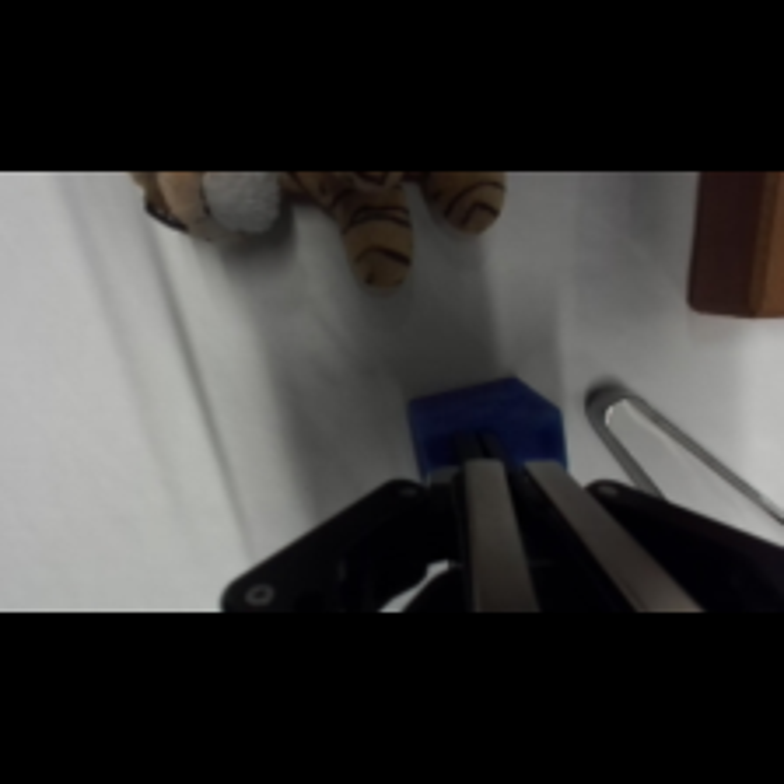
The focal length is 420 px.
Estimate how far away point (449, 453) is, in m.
0.157
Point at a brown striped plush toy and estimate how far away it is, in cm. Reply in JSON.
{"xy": [376, 218], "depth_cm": 16.3}
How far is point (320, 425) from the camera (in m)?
0.212
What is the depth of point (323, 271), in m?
0.194
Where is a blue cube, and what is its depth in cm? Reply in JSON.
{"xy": [484, 425], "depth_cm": 16.3}
